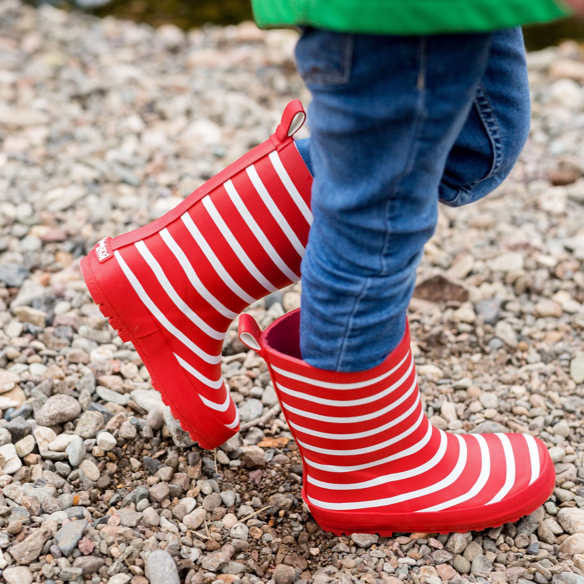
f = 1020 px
<question>How much farther off is the red and white striped rain boot @ (207, 275) than the blue jeans @ (394, 170)?
Options: 8 centimeters | 13 centimeters | 5 centimeters | 22 centimeters</question>
<answer>13 centimeters</answer>
<question>distance from camera to the brown stone @ (441, 290)?
Options: 159 centimeters | 104 centimeters | 243 centimeters | 371 centimeters</question>
<answer>104 centimeters</answer>
<question>Is the red boot pull tab @ (291, 120) less than 150 centimeters away from where the picture was taken?
Options: No | Yes</question>
<answer>Yes</answer>
<question>please estimate depth for the spot at pixel (256, 121)
Options: 102 centimeters | 143 centimeters</question>
<answer>143 centimeters</answer>
<question>what is distance of the spot at pixel (315, 356) to the camera
Options: 131 centimeters | 68 centimeters</question>
<answer>68 centimeters</answer>
<question>From where this photo was taken, how far away is the spot at pixel (228, 485)?
Options: 151 centimeters | 288 centimeters | 79 centimeters</question>
<answer>79 centimeters</answer>
<question>I'd like the distance from the camera to the spot at pixel (94, 207).
Options: 529 centimeters | 249 centimeters | 117 centimeters | 55 centimeters</question>
<answer>117 centimeters</answer>
